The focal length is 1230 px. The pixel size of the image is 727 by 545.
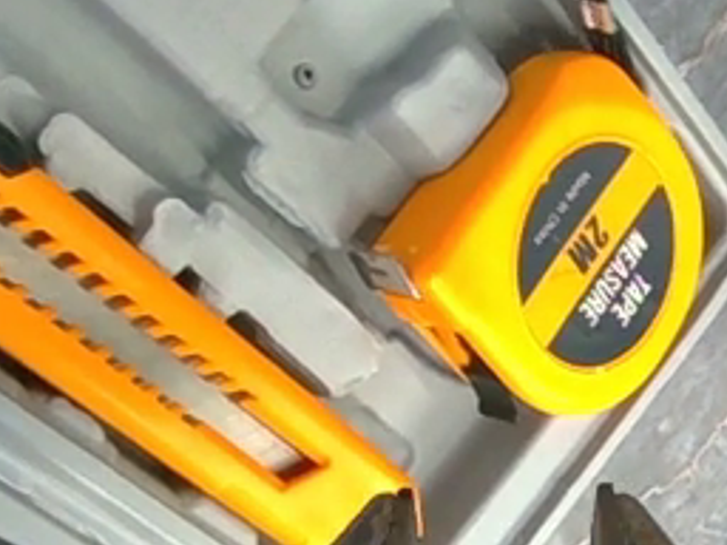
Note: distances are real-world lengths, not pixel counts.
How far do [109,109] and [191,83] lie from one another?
1.3cm

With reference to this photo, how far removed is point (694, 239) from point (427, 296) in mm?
61

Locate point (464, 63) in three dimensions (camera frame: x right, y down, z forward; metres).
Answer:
(0.018, -0.035, 0.212)

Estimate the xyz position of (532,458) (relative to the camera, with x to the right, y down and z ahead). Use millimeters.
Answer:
(33, 36, 236)

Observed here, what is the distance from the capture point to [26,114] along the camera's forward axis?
192mm

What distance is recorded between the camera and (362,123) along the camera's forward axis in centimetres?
21.0

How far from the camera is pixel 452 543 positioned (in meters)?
0.233

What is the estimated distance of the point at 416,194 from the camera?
0.216 m

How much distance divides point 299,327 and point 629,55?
0.260ft

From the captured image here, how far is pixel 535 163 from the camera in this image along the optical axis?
21.2cm

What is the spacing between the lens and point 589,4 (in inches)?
8.66

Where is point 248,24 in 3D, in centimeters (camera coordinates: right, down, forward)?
(-1.7, -3.8, 19.8)

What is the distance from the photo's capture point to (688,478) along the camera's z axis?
0.283 meters

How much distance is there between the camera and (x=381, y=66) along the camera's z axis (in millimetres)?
216

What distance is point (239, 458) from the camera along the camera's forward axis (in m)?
0.203
